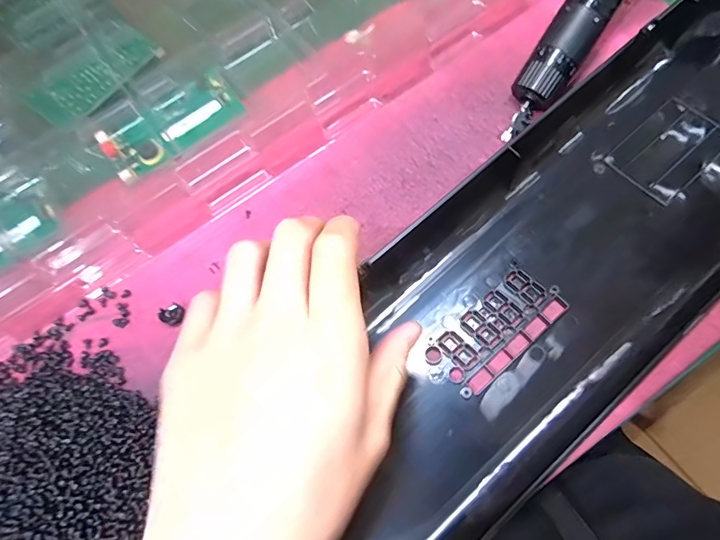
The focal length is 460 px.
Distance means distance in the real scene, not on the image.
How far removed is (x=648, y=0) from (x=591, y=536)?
1.416 feet

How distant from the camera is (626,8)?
14.21 inches

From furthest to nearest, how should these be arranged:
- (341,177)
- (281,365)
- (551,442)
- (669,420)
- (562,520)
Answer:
(669,420), (562,520), (341,177), (551,442), (281,365)

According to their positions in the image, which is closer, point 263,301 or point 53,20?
point 263,301

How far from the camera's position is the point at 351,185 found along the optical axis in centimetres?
32.6

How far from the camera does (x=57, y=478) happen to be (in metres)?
0.256

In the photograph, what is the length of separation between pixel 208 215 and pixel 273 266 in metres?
0.165

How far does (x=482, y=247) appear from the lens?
297 millimetres

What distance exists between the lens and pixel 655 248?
28.6 centimetres

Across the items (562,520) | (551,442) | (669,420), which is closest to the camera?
(551,442)

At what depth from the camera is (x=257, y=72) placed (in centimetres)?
36.7

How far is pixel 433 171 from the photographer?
1.070 ft

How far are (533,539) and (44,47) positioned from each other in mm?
575

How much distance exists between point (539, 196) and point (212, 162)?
0.226 meters

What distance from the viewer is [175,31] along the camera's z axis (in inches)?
15.26

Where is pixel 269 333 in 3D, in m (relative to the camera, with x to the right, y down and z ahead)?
(-0.033, 0.023, 0.167)

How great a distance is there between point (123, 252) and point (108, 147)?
91mm

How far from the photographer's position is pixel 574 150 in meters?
0.313

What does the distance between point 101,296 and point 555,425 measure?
11.67 inches

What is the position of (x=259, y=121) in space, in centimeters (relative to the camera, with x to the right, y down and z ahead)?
(-7.6, -11.3, 35.4)

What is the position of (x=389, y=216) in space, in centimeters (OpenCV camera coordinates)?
(2.1, -3.6, 31.4)

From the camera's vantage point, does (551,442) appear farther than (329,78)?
No

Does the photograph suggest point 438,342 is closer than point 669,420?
Yes
